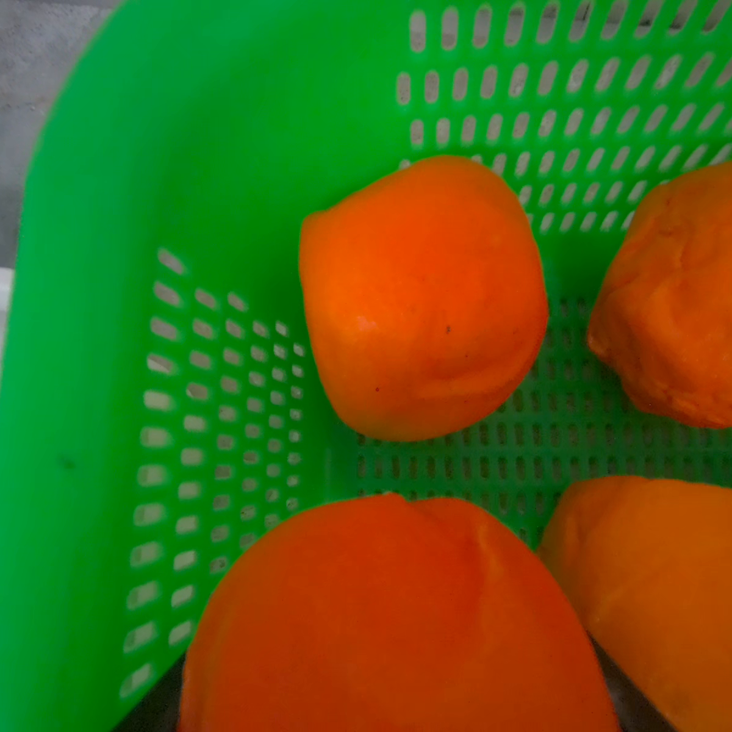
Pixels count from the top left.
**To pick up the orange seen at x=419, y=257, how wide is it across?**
Looks like 62 millimeters.

